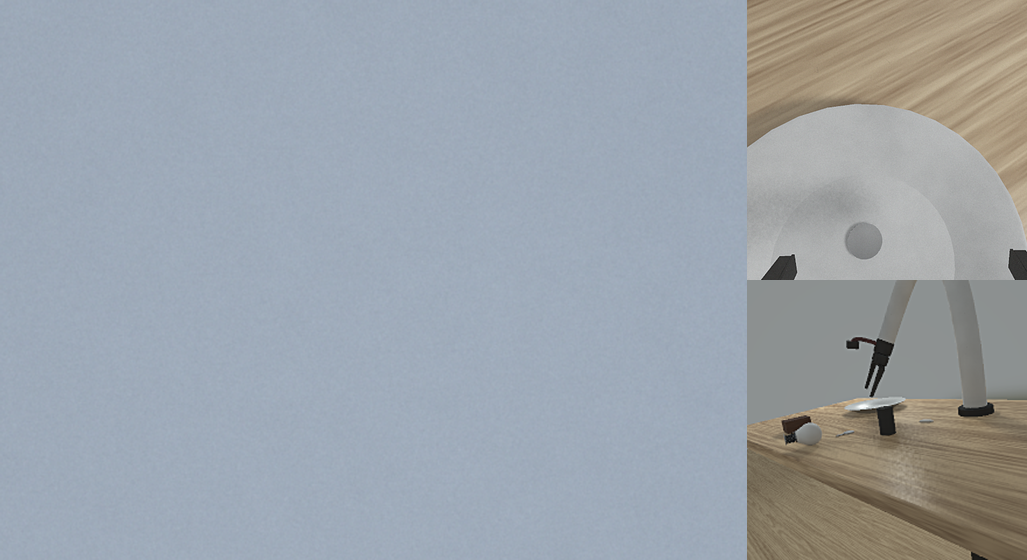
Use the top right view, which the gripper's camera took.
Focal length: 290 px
- distance camera to the coin at pixel (864,241): 8.0 in
- the coin at pixel (864,241) ↔ the spot at (780,37) distance: 6.5 in
- camera range to the spot at (811,240): 7.9 in
- camera-to-plate at pixel (856,183) distance: 8.3 in
- distance from camera to the spot at (835,12): 9.3 in
- the plate at pixel (856,183) distance from the spot at (819,7): 5.7 in
